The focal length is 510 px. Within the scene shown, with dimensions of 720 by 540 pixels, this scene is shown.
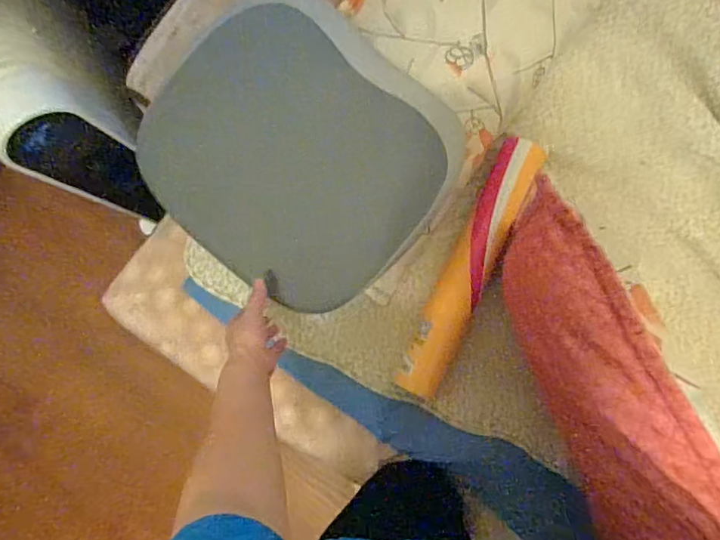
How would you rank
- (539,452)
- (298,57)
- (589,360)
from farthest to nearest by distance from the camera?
(539,452) > (298,57) > (589,360)

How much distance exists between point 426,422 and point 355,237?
0.300 m

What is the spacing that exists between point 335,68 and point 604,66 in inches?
16.65

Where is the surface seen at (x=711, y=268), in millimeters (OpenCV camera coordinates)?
(522, -1, 769)

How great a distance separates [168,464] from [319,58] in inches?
32.37

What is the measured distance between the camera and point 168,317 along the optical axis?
0.823m

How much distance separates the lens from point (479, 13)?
716mm

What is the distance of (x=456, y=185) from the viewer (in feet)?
2.374

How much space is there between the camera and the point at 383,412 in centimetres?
77.9

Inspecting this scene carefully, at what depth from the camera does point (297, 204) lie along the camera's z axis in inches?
27.79

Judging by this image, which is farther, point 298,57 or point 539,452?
point 539,452

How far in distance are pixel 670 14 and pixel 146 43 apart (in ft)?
2.639

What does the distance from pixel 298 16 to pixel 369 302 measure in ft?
1.325

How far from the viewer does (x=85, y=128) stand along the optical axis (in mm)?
726

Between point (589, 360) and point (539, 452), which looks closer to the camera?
point (589, 360)

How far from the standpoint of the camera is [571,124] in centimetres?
80.8

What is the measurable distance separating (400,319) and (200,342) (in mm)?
326

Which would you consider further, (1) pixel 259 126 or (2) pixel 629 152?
(2) pixel 629 152

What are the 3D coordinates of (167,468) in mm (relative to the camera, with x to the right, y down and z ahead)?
(-390, 402, 1011)

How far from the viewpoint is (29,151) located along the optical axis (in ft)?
2.238

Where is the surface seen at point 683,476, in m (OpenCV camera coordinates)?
(0.289, 0.186, 0.457)

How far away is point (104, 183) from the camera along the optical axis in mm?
788

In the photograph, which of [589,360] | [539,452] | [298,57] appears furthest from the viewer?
[539,452]
